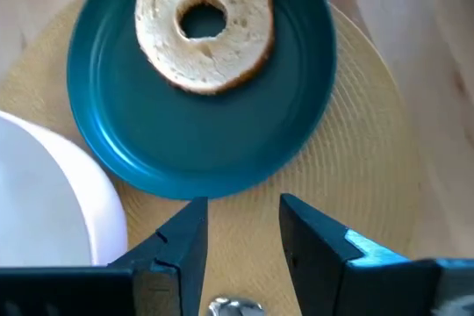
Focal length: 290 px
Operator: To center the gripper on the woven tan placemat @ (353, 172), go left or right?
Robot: right
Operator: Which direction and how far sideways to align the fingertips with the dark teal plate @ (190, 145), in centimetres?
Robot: left: 3.1 centimetres
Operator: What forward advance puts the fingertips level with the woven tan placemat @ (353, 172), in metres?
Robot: 0.095 metres
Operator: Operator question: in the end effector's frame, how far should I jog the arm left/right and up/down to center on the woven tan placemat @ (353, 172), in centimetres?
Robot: right: 8.8 centimetres, then down: 2.6 centimetres
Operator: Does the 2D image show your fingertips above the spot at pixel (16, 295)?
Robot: yes
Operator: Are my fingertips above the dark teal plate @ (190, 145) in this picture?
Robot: no
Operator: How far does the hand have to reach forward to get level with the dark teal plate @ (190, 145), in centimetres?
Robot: 11.5 centimetres
